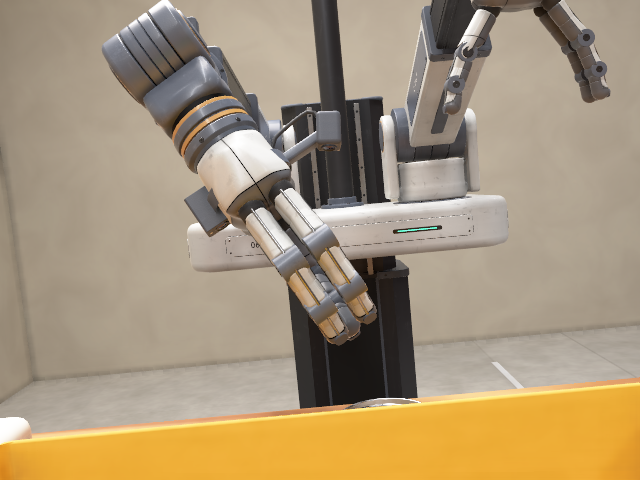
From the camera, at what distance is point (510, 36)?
3.789 meters

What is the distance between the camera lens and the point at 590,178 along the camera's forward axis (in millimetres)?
3872

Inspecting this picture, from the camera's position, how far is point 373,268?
1.292 metres

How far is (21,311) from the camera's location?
3.908 m

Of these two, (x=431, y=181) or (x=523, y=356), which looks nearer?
(x=431, y=181)

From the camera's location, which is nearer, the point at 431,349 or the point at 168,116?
the point at 168,116

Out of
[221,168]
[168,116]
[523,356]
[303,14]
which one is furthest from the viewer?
[303,14]

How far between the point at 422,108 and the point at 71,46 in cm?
349.8

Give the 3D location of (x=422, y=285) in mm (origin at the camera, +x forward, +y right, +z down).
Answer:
(3930, 690, 307)

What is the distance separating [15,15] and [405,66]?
2.543 metres

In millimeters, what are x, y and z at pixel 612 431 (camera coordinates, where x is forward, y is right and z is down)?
(322, 162, 106)

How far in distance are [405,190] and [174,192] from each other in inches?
118.16

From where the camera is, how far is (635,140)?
12.635ft

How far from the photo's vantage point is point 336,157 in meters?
1.188

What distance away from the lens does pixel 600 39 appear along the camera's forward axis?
3.793 m

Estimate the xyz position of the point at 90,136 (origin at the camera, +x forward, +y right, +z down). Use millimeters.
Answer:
(3834, -1508, -680)

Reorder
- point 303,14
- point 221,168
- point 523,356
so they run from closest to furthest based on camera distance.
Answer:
point 221,168, point 523,356, point 303,14

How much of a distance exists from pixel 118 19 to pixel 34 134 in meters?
0.932

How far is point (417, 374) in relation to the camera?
11.105ft

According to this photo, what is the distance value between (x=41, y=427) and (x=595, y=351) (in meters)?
3.175

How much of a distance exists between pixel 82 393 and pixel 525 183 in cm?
314.2

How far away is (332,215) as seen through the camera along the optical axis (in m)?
1.038
